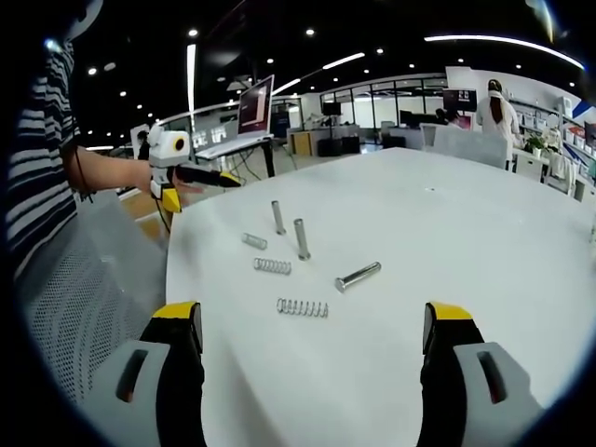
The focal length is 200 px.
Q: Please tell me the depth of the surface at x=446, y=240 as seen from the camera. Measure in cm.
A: 24.7 centimetres.
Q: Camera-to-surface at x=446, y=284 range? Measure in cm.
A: 17.8 centimetres.
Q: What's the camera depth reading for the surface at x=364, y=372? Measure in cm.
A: 11.8 centimetres.
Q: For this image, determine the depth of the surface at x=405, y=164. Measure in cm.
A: 69.1 centimetres.
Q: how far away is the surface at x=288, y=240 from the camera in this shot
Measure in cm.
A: 31.7 centimetres.
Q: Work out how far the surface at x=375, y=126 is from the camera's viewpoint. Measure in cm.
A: 472.3 centimetres.
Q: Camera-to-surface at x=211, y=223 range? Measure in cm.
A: 42.6 centimetres.
